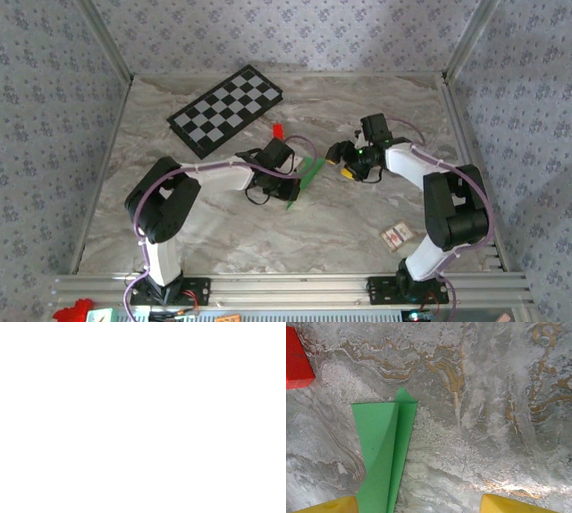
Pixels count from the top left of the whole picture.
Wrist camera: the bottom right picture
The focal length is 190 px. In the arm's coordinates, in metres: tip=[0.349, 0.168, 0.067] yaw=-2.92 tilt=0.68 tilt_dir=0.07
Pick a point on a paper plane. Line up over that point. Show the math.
Paper plane: pixel (383, 462)
Spot straight below the gripper: (465, 463)
Offset right in the picture ≈ -0.070 m
Offset up in the picture ≈ -0.016 m
Picture right, in the arm's axes = (cos(yaw), sin(yaw)) = (cos(-2.92), sin(-2.92)) = (-0.976, -0.220)
Picture up, in the arm's axes = (-sin(yaw), cos(yaw)) = (0.220, -0.976)
Move = offset right × picture right + offset up × picture up = -0.070 × (-0.976, -0.220) + (-0.016) × (0.220, -0.976) = (0.065, 0.031) m
New position = tip + move = (0.349, 0.168) + (0.065, 0.031) = (0.414, 0.199) m
Distance to move = √(0.065² + 0.031²) = 0.072 m
Lined up to begin with (within 0.02 m)? 0.072 ≥ 0.02, so no
